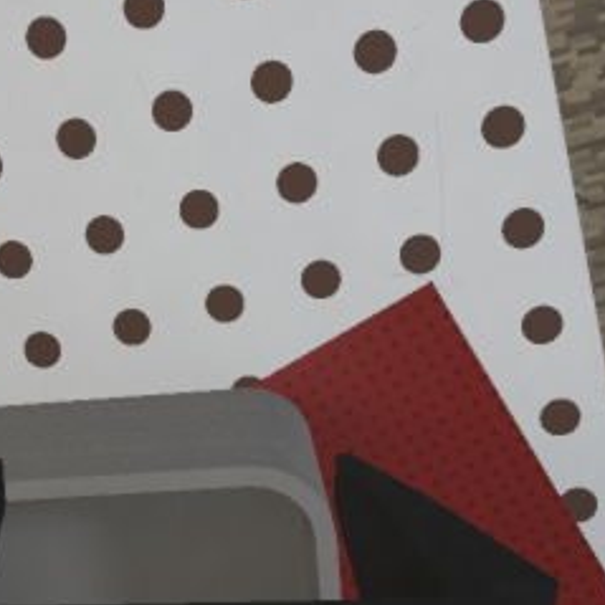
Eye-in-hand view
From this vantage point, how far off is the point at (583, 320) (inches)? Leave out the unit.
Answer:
12.6
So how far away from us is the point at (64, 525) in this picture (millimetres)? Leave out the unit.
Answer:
316
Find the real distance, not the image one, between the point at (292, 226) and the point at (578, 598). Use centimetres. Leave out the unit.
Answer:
22.7
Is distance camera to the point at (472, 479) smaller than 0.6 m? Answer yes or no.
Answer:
yes
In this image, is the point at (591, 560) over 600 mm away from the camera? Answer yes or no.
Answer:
no
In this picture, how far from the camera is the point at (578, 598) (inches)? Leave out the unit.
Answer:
13.9
